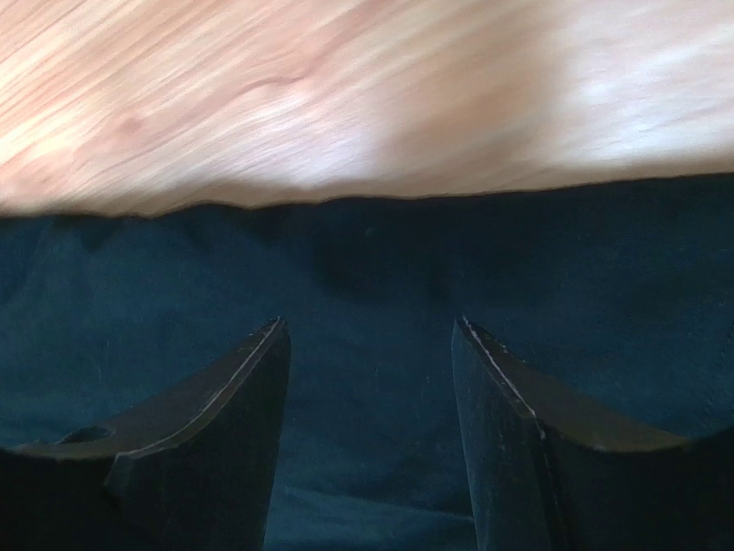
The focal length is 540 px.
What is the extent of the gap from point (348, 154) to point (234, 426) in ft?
0.314

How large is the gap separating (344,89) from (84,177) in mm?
101

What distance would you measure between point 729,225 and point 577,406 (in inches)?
3.64

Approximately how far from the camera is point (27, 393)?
0.230m

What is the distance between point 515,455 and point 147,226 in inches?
5.98

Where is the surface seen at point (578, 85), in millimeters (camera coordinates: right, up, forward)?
(56, 50, 140)

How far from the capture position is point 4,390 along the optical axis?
0.231m

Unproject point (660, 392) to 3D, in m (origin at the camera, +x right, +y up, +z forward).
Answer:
(0.093, -0.037, 0.169)

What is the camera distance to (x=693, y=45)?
130mm

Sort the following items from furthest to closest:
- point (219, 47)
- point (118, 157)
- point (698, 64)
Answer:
point (118, 157) > point (219, 47) > point (698, 64)

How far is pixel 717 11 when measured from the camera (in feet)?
0.411

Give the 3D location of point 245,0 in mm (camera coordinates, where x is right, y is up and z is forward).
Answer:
(-34, 77, 149)

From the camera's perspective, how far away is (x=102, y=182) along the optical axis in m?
0.187

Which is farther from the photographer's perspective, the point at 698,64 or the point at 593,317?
the point at 593,317

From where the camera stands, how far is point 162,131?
0.567 feet

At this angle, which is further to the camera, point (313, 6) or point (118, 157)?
point (118, 157)

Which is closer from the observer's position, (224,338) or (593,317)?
(593,317)

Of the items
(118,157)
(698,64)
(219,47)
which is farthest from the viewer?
(118,157)

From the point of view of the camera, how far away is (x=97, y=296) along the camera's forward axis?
0.202 meters

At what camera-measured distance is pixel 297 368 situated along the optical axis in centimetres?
20.0

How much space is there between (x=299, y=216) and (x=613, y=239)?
3.74 inches

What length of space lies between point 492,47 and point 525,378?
0.295 feet

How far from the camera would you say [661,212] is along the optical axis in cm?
14.6
